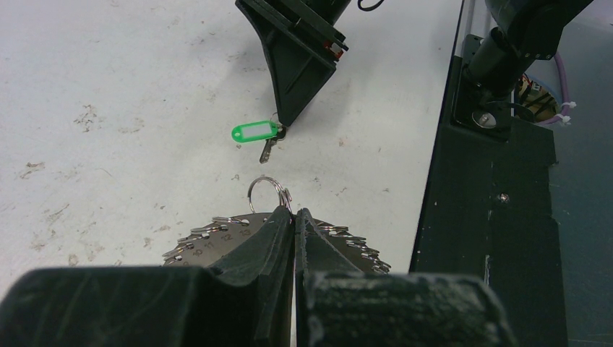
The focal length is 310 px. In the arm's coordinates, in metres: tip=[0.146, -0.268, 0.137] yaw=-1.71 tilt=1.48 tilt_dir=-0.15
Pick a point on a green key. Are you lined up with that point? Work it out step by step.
Green key: pixel (260, 130)
Going straight down, the gripper lands at: (279, 284)
Gap right in the picture ~ -0.030 m
Gap up in the picture ~ 0.157 m
Picture right, in the arm's axes = (cos(yaw), sin(yaw)) = (cos(-1.71), sin(-1.71)) = (-0.139, -0.990)
Picture up, in the arm's axes = (-sin(yaw), cos(yaw)) = (0.990, -0.139)
Move = gap right * picture right + gap up * picture up = -0.030 * (-0.139, -0.990) + 0.157 * (0.990, -0.139) = (0.160, 0.008) m
Target = tip + move = (0.146, -0.268) + (0.160, 0.008) = (0.306, -0.260) m
Length of the move = sqrt(0.160**2 + 0.008**2) = 0.160 m
Lined up (within 0.02 m)? 0.160 >= 0.02, so no
